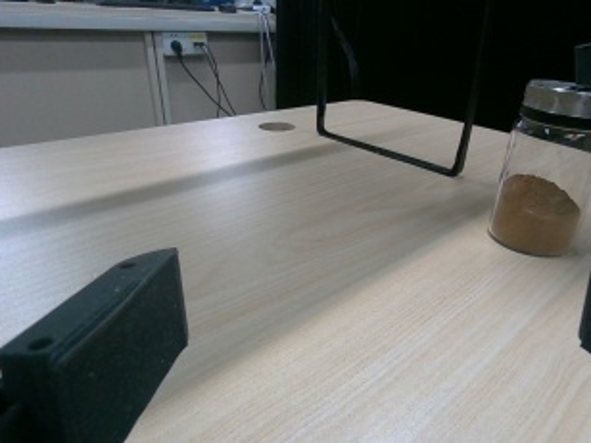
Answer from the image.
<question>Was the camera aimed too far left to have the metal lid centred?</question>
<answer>yes</answer>
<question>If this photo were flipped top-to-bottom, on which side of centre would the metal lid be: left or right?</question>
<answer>right</answer>
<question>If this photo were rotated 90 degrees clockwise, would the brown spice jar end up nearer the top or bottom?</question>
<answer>bottom</answer>
